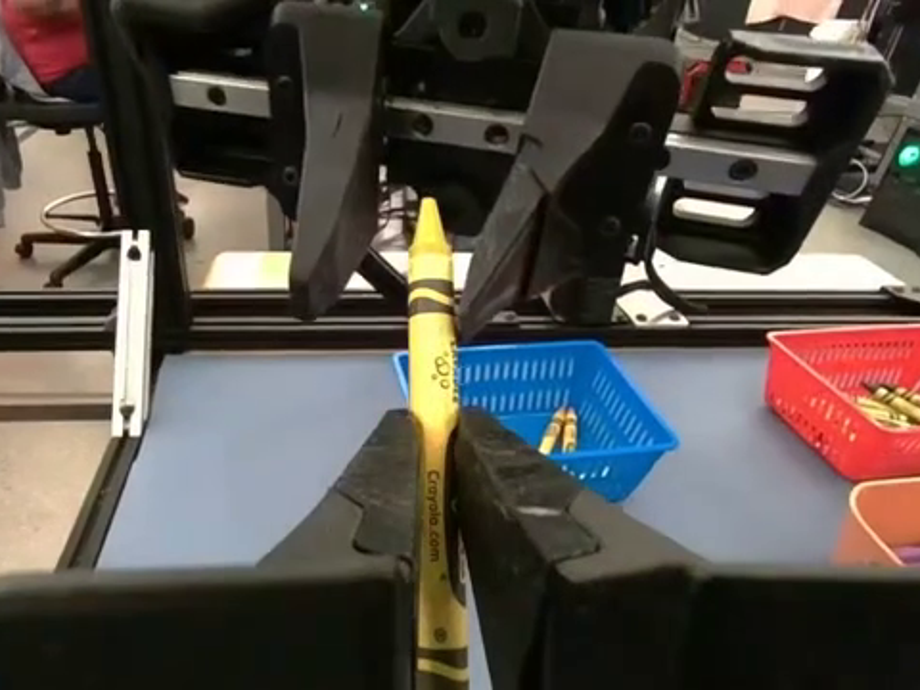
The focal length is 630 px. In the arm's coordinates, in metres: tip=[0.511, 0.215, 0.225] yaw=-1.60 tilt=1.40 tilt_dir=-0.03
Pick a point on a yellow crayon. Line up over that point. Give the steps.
Yellow crayon: pixel (432, 328)
Spot straight below the gripper: (436, 449)
Offset right in the picture ≈ 0.000 m
Offset up in the picture ≈ 0.012 m
Picture right, in the arm's axes = (cos(yaw), sin(yaw)) = (cos(-1.60), sin(-1.60)) = (-0.029, -1.000)
Picture up, in the arm's axes = (-sin(yaw), cos(yaw)) = (1.000, -0.029)
Move = offset right · picture right + offset up · picture up = 0.000 · (-0.029, -1.000) + 0.012 · (1.000, -0.029) = (0.012, 0.000) m
New position = tip + move = (0.511, 0.215) + (0.012, 0.000) = (0.523, 0.215) m
Length of the move = √(0.012² + 0.000²) = 0.012 m
Lined up before the move (within 0.02 m)? 0.012 < 0.02, so yes
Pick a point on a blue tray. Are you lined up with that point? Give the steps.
Blue tray: pixel (543, 414)
Spot straight below the gripper: (436, 449)
Offset right in the picture ≈ 0.114 m
Offset up in the picture ≈ 0.288 m
Picture right, in the arm's axes = (cos(yaw), sin(yaw)) = (cos(-1.60), sin(-1.60)) = (-0.029, -1.000)
Picture up, in the arm's axes = (-sin(yaw), cos(yaw)) = (1.000, -0.029)
Move = offset right · picture right + offset up · picture up = 0.114 · (-0.029, -1.000) + 0.288 · (1.000, -0.029) = (0.285, -0.122) m
New position = tip + move = (0.511, 0.215) + (0.285, -0.122) = (0.796, 0.093) m
Length of the move = √(0.285² + (-0.122)²) = 0.310 m
Lined up (within 0.02 m)? 0.310 ≥ 0.02, so no
